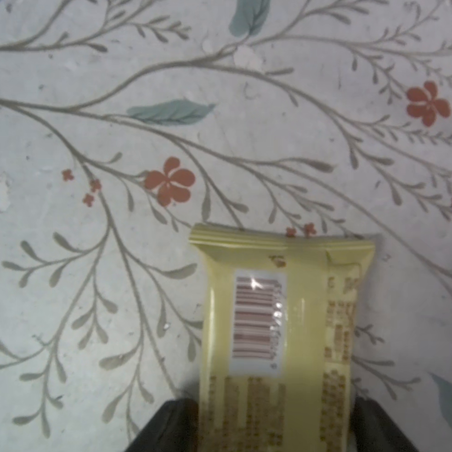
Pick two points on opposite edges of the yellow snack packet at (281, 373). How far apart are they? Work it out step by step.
Real span ≈ 4.4 cm
Endpoints: (201, 366), (350, 380)
Span in the image = sqrt((350 - 201)^2 + (380 - 366)^2) = 150 px
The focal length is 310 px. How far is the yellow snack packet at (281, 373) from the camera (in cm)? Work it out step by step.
Depth = focal length * real span / span in the image = 310 * 4.4 / 150 = 9.1 cm
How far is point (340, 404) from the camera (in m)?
0.091
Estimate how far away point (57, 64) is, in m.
0.105
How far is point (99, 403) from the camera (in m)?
0.100
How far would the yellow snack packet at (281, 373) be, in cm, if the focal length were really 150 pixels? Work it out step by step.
Depth = focal length * real span / span in the image = 150 * 4.4 / 150 = 4.4 cm
